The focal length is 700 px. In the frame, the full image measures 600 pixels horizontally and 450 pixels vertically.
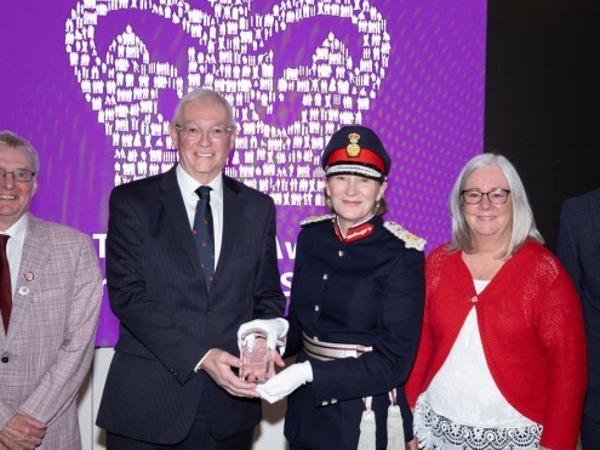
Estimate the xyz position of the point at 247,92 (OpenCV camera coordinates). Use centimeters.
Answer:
(-26, -67, 354)

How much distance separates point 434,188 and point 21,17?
7.32 ft

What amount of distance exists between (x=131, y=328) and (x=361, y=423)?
0.81m

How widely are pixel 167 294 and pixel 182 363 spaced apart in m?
0.24

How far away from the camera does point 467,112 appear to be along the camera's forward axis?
11.9ft

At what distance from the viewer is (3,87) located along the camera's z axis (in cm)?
342

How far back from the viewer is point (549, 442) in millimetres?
2210

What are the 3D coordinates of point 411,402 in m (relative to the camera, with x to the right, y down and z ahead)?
(0.39, 0.61, 2.43)

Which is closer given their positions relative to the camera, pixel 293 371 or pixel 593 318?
pixel 293 371

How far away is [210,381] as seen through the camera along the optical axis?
7.59 ft

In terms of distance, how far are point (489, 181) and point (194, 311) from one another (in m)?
1.07

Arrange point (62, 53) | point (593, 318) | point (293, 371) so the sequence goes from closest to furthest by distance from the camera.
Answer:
point (293, 371)
point (593, 318)
point (62, 53)

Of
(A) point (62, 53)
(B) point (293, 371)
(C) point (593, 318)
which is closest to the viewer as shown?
(B) point (293, 371)

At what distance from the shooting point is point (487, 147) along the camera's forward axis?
3634mm

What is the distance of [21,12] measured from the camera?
342 cm

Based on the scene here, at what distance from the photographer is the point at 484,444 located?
223 centimetres

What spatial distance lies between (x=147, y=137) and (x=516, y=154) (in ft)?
6.23

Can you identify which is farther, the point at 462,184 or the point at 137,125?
the point at 137,125

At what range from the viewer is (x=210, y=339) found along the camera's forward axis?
2317 millimetres

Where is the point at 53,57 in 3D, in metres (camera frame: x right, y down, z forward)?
(-1.21, -0.82, 3.46)

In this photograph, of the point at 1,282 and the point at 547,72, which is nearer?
the point at 1,282

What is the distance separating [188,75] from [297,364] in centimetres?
182

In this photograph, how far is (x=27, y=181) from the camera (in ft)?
8.17
